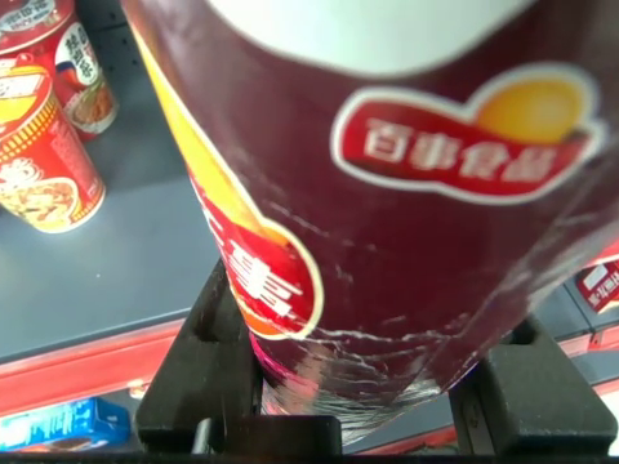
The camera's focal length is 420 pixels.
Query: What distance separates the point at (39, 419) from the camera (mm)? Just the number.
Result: 568
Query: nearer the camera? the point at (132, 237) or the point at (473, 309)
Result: point at (473, 309)
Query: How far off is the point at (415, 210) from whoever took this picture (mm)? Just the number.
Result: 39
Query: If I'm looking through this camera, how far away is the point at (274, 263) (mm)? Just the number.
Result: 50
